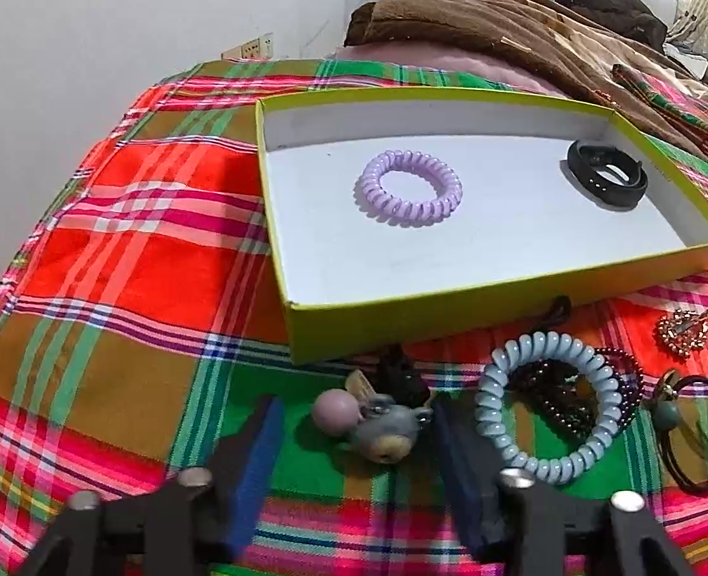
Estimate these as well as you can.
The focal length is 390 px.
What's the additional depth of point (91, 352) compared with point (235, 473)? Just about 4.6 cm.
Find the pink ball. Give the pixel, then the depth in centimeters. (336, 413), 11.0 cm
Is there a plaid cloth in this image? yes
